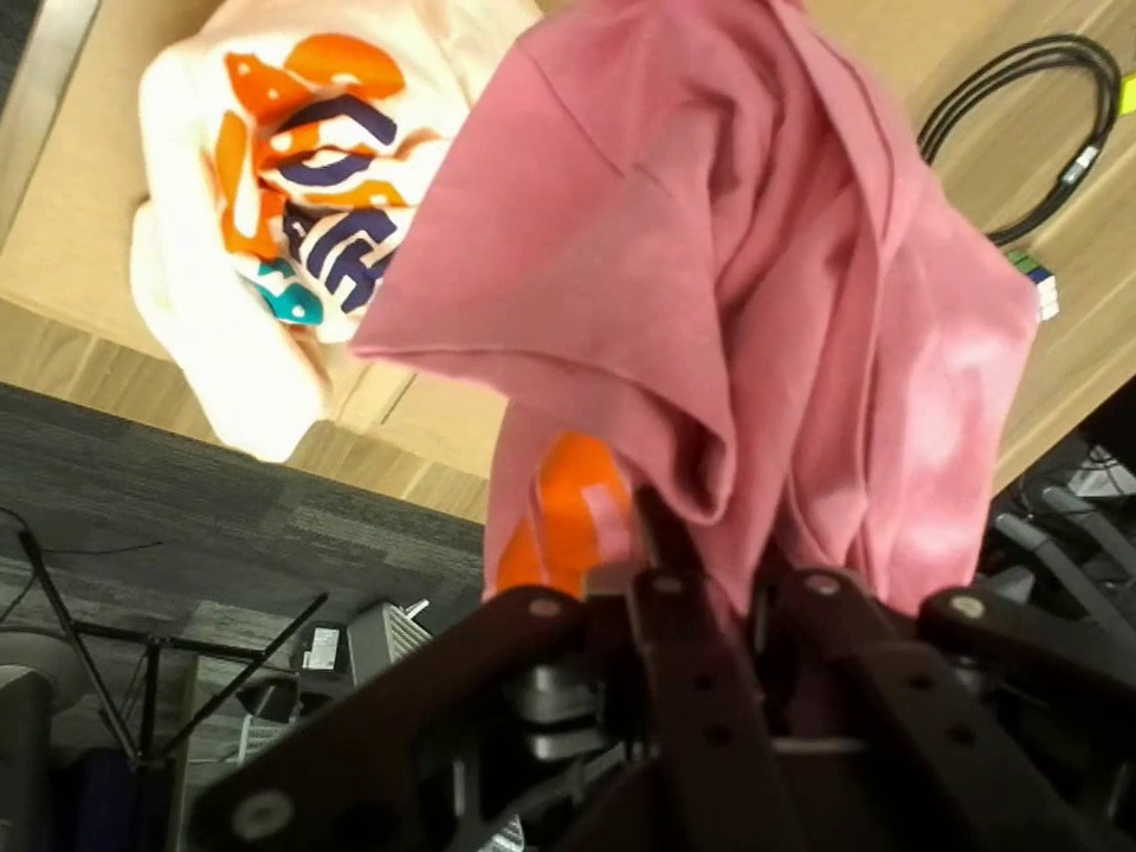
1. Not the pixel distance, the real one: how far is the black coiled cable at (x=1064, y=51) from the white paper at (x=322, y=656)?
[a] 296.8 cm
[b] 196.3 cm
[b]
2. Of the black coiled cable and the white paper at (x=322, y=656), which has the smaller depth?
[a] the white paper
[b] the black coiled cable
[b]
